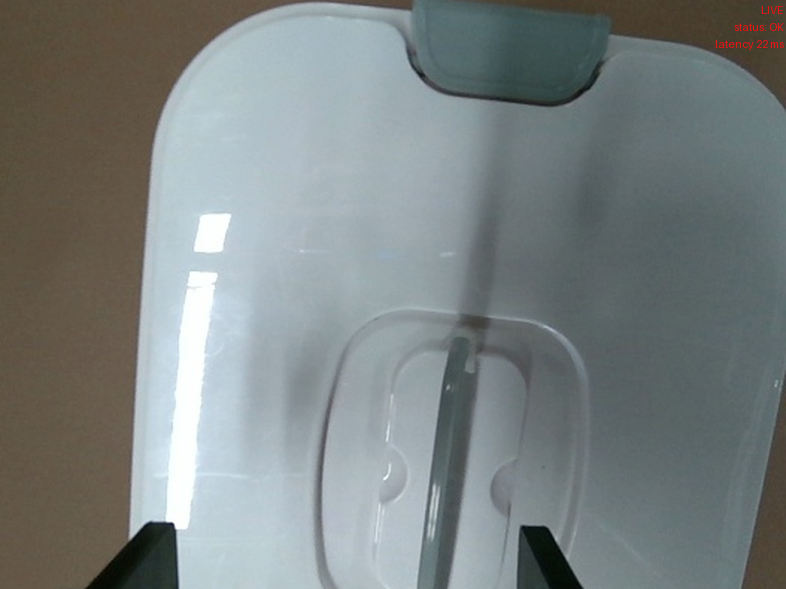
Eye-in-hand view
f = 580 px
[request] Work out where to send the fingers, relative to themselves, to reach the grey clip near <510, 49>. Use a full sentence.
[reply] Getting the fingertips onto the grey clip near <510, 49> requires moving 5.4 centimetres to the right, 15.4 centimetres up and 5.3 centimetres forward.
